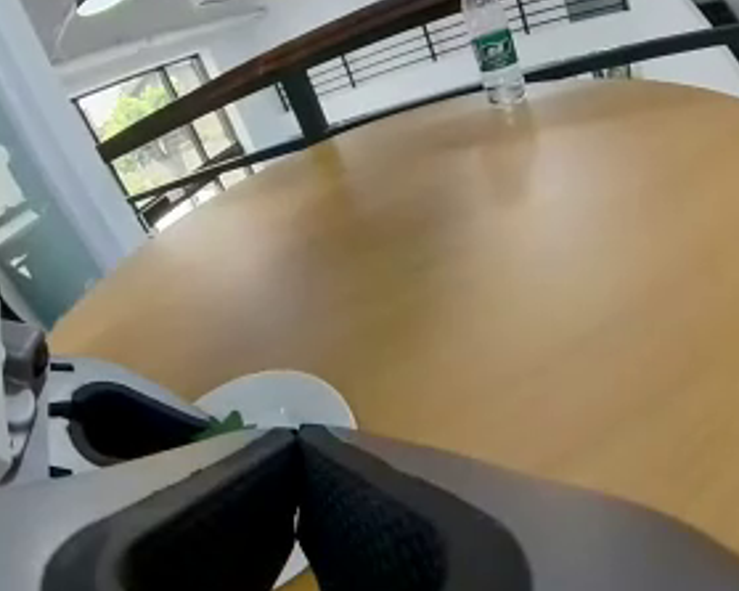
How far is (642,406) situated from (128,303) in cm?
57.1

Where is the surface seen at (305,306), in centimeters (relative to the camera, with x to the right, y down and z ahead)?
(-5.6, 1.0, 35.4)

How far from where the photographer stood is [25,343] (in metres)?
0.144

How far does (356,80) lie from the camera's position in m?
5.396

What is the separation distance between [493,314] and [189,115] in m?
1.052

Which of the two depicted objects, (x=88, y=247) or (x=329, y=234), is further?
(x=88, y=247)

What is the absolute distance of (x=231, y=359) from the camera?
327 mm

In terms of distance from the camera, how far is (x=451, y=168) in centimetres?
48.1

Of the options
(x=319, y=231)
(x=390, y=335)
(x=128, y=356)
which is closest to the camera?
(x=390, y=335)

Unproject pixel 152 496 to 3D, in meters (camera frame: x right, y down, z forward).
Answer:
(-0.040, 0.040, 0.067)

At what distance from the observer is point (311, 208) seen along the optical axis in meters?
0.539

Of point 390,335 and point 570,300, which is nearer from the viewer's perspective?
point 570,300

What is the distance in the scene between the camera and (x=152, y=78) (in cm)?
453.1

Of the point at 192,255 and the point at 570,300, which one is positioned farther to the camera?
the point at 192,255

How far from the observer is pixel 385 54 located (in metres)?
5.285

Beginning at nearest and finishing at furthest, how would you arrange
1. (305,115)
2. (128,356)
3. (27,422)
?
(27,422)
(128,356)
(305,115)

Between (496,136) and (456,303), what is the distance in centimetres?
32.8

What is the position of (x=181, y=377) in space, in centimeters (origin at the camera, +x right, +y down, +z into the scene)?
(-16.2, 7.7, 32.9)

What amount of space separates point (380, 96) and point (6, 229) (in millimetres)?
5322

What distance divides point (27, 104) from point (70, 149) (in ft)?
0.622

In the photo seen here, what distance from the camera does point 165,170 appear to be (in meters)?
4.678

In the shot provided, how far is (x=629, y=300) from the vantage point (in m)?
0.238

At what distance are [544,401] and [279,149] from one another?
3.096 feet
